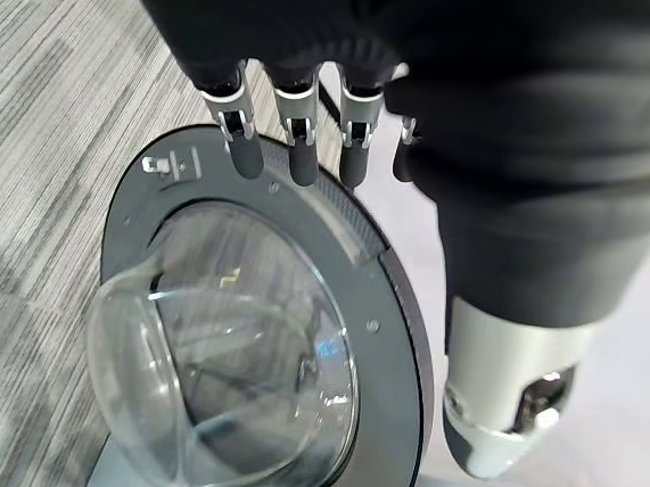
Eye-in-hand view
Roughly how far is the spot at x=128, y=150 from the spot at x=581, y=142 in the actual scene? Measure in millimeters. 777 millimeters
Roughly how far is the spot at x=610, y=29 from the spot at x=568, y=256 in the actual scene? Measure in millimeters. 36 millimeters
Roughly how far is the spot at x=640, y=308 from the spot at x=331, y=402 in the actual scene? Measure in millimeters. 790 millimeters
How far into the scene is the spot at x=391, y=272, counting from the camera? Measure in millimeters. 276 millimeters
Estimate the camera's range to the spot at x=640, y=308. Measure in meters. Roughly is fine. 0.73 meters
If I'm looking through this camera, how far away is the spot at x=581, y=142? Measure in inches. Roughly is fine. 2 inches
